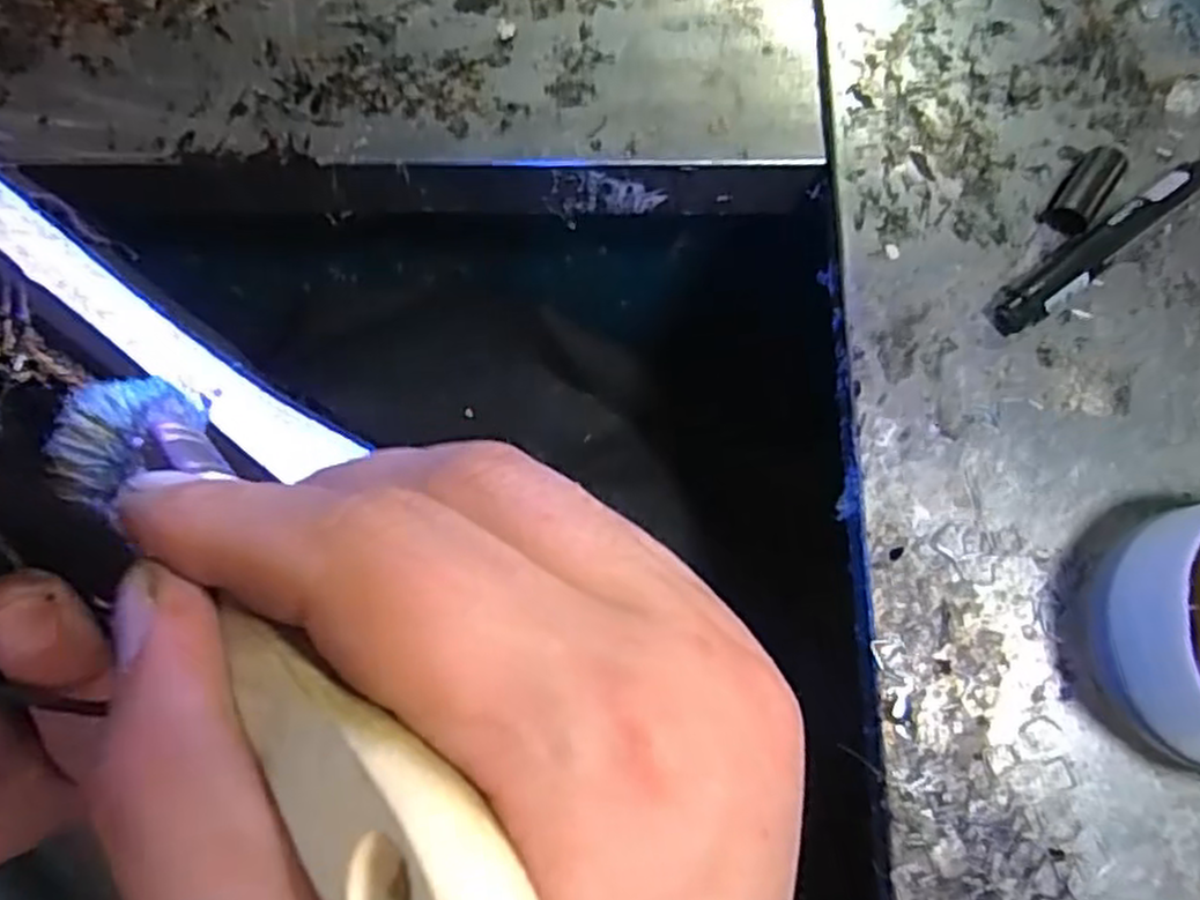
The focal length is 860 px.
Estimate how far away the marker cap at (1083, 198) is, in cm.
35.0
